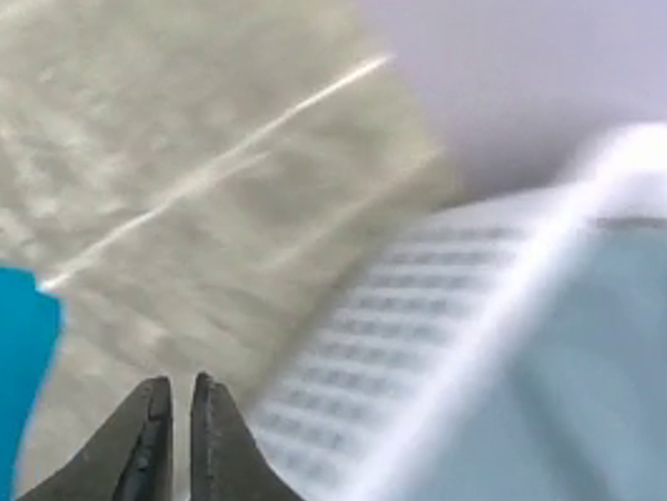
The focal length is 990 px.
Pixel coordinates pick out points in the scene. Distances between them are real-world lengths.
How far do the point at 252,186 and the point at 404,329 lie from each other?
74 millimetres

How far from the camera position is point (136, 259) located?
312 millimetres

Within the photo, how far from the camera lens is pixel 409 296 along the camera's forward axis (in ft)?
1.050

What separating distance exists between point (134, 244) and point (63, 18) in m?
0.073

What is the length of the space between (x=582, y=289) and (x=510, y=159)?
60 mm

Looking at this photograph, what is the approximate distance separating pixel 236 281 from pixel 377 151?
7.5 centimetres

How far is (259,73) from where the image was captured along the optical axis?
0.331m

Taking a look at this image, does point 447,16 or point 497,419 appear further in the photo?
point 497,419

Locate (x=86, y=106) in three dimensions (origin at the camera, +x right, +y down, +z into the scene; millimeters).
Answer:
(-75, -43, 293)

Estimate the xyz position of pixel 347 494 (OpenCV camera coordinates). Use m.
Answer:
(0.003, 0.060, 0.243)

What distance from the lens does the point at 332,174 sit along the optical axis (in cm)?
35.9

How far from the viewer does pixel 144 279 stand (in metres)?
0.315

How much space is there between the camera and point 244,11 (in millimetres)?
324

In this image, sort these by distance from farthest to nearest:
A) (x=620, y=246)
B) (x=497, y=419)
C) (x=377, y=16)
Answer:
(x=497, y=419)
(x=377, y=16)
(x=620, y=246)

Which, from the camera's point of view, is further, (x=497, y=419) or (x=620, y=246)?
(x=497, y=419)

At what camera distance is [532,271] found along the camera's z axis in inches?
10.72

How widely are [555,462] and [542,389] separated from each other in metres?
0.043

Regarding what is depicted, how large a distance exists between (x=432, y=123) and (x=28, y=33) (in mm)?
164

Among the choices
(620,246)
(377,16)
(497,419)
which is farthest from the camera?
(497,419)

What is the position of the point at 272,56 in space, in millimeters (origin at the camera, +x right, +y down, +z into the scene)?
(-21, -65, 333)

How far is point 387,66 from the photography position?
368mm

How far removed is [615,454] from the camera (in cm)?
39.5
